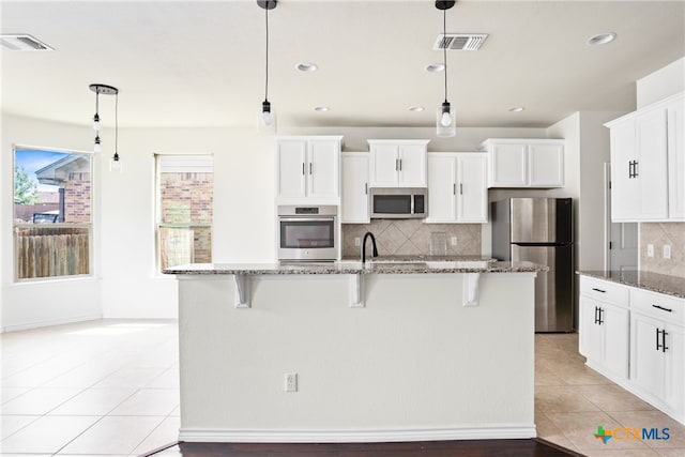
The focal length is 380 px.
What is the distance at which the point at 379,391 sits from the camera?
7.37 feet

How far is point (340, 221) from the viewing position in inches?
181

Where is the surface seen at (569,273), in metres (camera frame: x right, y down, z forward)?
(2.73, 0.54, 4.53)

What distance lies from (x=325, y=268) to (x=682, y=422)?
98.0 inches

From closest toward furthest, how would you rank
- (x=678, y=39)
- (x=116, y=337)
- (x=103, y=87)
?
(x=678, y=39) < (x=103, y=87) < (x=116, y=337)

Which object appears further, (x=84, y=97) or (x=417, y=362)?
(x=84, y=97)

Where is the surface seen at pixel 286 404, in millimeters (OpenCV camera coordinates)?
(-333, 1039, 2238)

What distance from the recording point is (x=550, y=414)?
8.37ft

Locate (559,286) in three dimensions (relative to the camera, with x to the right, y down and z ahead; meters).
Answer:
(2.59, 0.69, 4.51)

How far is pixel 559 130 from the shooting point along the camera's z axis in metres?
4.87

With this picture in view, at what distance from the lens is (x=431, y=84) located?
3.55 metres

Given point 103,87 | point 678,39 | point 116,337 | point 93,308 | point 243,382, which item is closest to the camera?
point 243,382

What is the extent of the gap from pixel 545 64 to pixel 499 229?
2.17 metres

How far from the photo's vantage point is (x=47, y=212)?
16.3 feet

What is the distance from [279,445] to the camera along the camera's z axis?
2.20 meters

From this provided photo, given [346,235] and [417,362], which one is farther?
[346,235]

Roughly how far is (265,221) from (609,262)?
433 cm

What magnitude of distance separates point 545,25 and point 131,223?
527 cm

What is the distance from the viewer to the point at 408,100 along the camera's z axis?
157 inches

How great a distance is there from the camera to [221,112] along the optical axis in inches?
176

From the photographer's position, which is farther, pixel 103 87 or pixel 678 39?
pixel 103 87

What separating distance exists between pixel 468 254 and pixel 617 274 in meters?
1.95

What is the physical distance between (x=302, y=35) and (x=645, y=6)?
2171 mm
